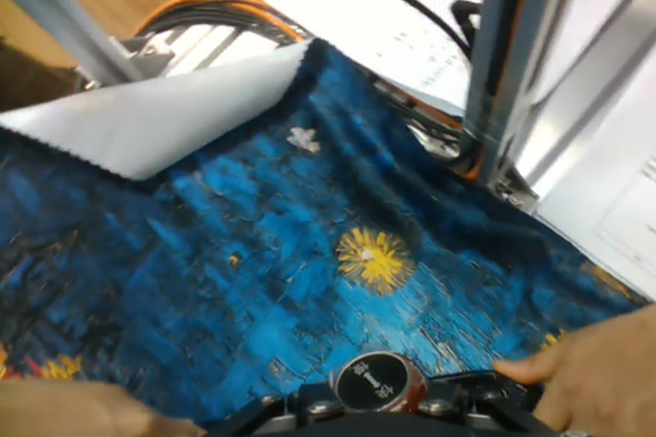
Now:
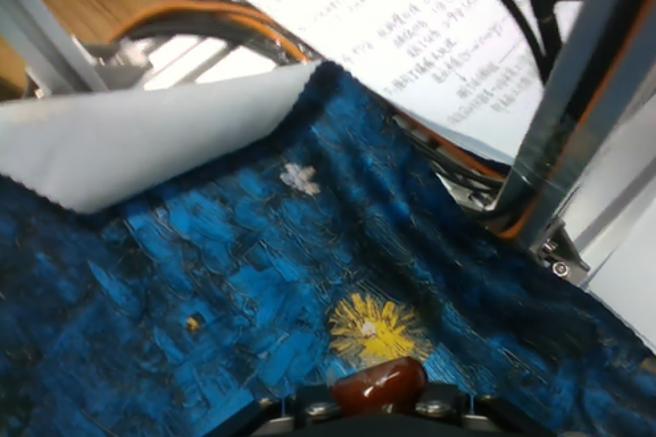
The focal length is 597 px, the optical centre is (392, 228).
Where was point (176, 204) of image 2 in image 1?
[209, 167]
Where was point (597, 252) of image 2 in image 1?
[545, 183]
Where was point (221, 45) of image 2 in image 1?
[230, 31]
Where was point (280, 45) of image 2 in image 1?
[278, 28]
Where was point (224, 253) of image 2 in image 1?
[251, 204]
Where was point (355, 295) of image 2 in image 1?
[355, 229]
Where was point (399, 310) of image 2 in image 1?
[389, 238]
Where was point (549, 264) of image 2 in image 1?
[507, 195]
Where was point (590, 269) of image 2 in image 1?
[539, 197]
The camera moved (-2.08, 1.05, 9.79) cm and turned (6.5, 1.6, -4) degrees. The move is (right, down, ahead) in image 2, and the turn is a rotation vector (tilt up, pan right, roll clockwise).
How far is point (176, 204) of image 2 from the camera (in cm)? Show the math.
In image 1: (209, 167)
Lens distortion: small
With the camera's turn undone = (209, 167) rotated by (-6.5, -1.6, 4) degrees = (194, 221)
Disparity in x = 194 - 176 = 18 px
Pixels from centre = 194 - 392 = -198 px
Depth = (focal length * move right - pixels from centre * move ahead) / disparity = (597 * (-2.08) - (-198) * 9.79) / 18 = (-1241.76 - (-1938.42)) / 18 = 696.66 / 18 = 38.7 cm
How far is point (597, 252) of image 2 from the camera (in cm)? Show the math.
In image 1: (545, 183)
Lens distortion: small
With the camera's turn undone = (545, 183) rotated by (-6.5, -1.6, 4) degrees = (528, 261)
Disparity in x = 528 - 597 = -69 px
Pixels from centre = 528 - 392 = 136 px
Depth = (focal length * move right - pixels from centre * move ahead) / disparity = (597 * (-2.08) - 136 * 9.79) / (-69) = (-1241.76 - 1331.44) / (-69) = -2573.2 / (-69) = 37.3 cm
